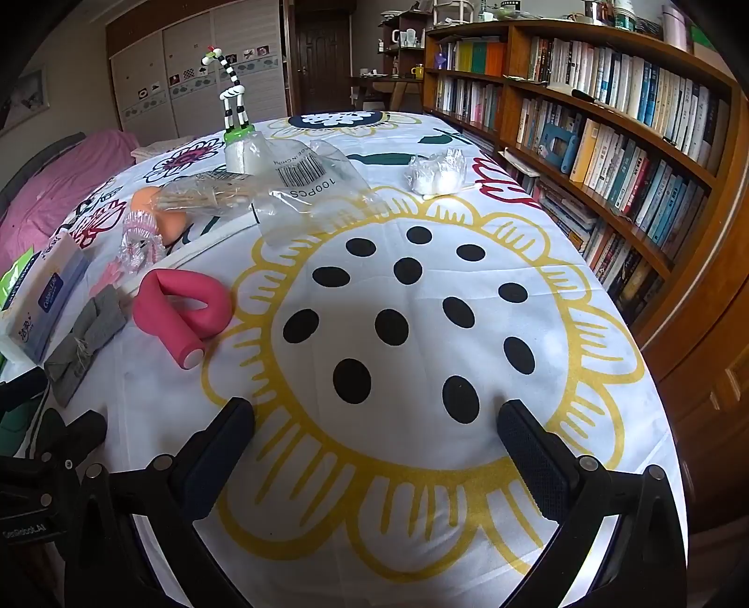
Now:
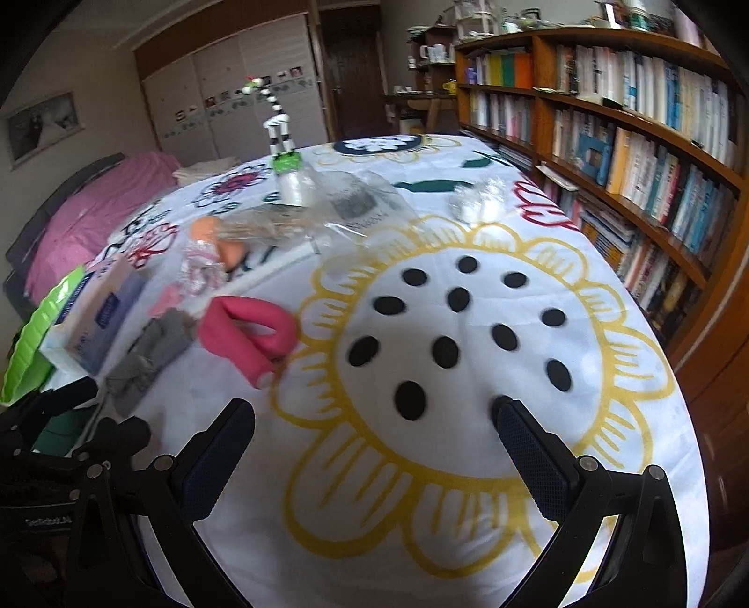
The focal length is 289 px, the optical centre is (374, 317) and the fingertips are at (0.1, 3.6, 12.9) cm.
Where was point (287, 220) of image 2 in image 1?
[230, 189]
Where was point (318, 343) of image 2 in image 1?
[254, 318]
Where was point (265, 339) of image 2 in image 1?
[197, 314]
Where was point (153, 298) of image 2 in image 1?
[95, 278]
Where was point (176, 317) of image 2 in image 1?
[112, 295]
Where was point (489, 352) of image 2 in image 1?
[441, 328]
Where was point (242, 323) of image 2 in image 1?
[175, 298]
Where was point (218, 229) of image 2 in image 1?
[159, 199]
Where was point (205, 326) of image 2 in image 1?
[139, 303]
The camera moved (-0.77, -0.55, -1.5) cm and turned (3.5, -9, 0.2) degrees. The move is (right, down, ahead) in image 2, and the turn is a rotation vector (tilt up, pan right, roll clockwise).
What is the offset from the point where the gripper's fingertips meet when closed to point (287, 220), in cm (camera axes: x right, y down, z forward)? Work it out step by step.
Same point in image 1: (230, 189)
Lens distortion: too large to triangulate
Estimated depth ≈ 20.5 cm
Right of the camera ≈ -6.7 cm
Down from the camera ≈ -7.4 cm
Offset = (right, down, depth) - fingertips = (-6.7, -7.4, 20.5) - (0.1, 3.6, 12.9) = (-6.8, -11.0, 7.6) cm
Between the fingers? no
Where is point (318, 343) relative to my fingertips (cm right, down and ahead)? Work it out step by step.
Same point in image 1: (254, 318)
Lens distortion: too large to triangulate
Estimated depth ≈ 16.4 cm
Right of the camera = (x - centre x) * depth / focal length = (318 - 374) * 16.4 / 289 = -3.2 cm
Down from the camera = (y - centre y) * depth / focal length = (343 - 317) * 16.4 / 289 = 1.5 cm
Offset = (right, down, depth) - fingertips = (-3.2, 1.5, 16.4) - (0.1, 3.6, 12.9) = (-3.3, -2.1, 3.5) cm
Between the fingers? no
